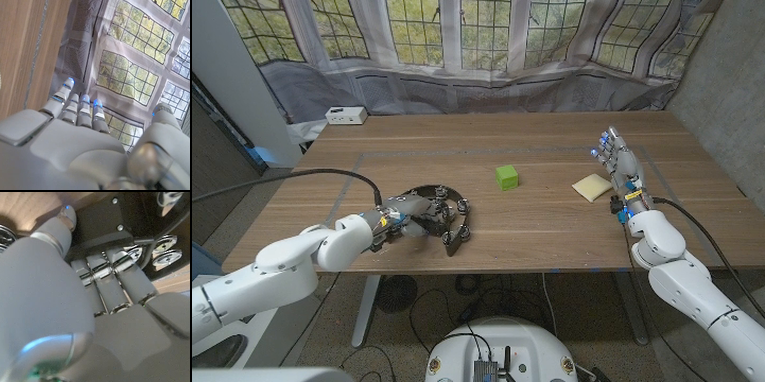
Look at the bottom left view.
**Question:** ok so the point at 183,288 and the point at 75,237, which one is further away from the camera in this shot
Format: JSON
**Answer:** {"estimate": "point at 183,288"}

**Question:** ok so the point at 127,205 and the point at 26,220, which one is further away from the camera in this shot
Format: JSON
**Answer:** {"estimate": "point at 26,220"}

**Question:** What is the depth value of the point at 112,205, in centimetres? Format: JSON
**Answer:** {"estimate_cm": 11.7}

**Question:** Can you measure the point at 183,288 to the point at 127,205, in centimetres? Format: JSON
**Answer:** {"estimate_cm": 55.2}

